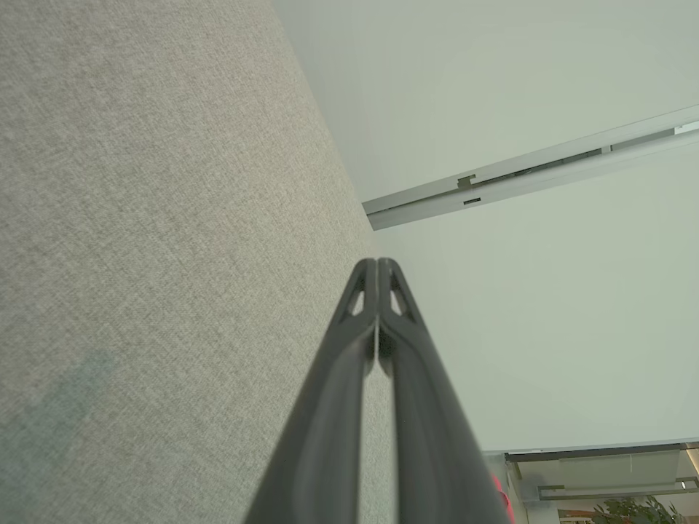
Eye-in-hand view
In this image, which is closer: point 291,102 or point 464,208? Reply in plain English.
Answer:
point 291,102
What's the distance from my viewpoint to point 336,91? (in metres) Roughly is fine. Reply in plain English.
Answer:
About 0.65 m.
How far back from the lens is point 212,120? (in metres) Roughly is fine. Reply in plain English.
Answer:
About 0.22 m.
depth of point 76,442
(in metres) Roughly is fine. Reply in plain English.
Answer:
0.13 m or so.
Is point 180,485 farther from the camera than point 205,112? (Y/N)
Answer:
N.
